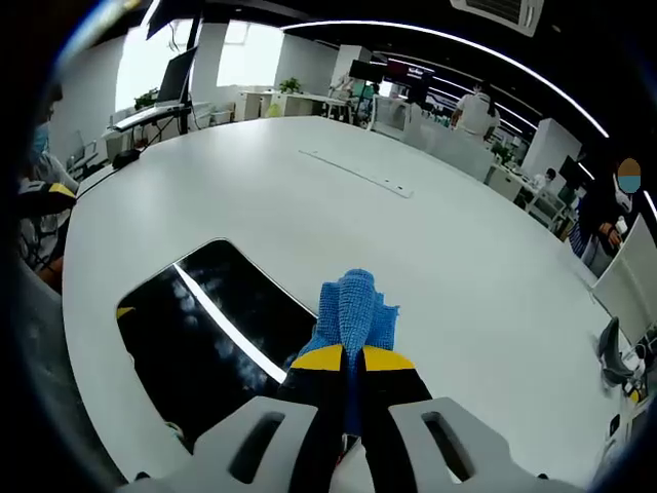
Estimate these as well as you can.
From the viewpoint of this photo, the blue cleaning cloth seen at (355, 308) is 4.5 in away.
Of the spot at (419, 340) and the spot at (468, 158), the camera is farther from the spot at (468, 158).
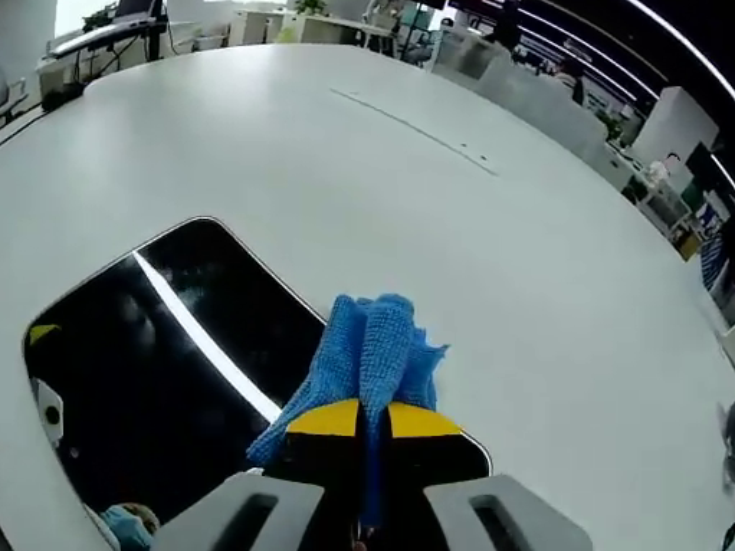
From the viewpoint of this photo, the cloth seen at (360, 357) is 5.1 in away.
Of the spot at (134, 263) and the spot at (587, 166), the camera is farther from the spot at (587, 166).
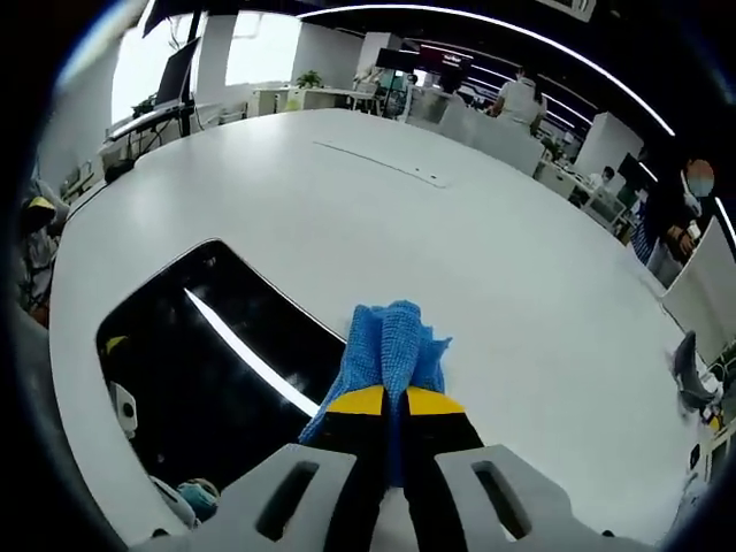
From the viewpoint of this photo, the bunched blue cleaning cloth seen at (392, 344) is 4.6 in away.
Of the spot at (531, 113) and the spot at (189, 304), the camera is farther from the spot at (531, 113).
